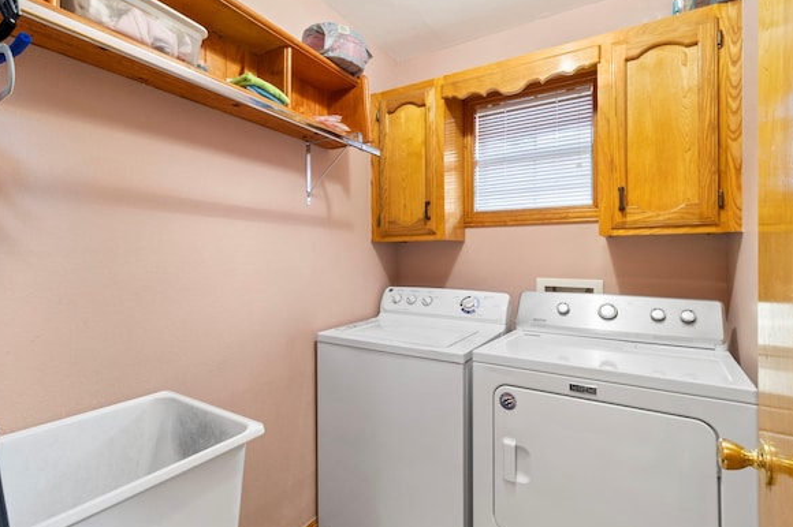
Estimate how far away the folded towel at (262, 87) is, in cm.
129.9
